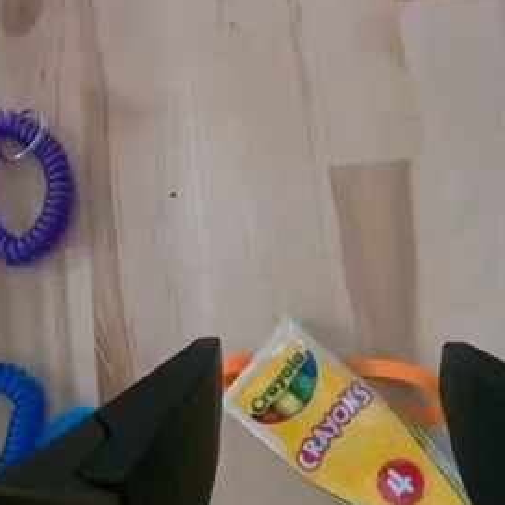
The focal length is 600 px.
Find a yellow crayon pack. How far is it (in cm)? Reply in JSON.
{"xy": [298, 396], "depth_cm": 19.8}
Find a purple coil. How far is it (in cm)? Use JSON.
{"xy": [2, 124], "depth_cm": 23.2}
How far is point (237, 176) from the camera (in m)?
0.23
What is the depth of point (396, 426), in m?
0.20
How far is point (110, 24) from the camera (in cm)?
24.7
